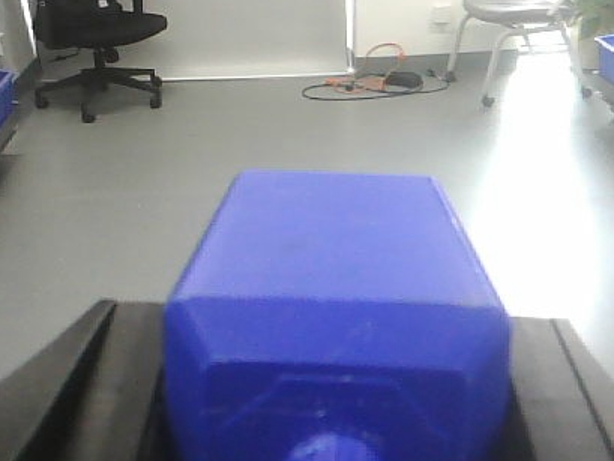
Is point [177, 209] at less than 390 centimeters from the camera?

yes

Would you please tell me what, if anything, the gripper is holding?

The gripper appears to be holding a blue, block-like object.

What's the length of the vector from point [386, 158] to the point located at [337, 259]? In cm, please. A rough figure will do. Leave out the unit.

278

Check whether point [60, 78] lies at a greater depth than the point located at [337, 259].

yes

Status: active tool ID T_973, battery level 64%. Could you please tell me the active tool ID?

T_973

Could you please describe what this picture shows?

A blue object is held up close to the camera between dark gripper fingers, with a grey floor, chairs and some cables in the background.

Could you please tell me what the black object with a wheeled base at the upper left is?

It is an office chair.

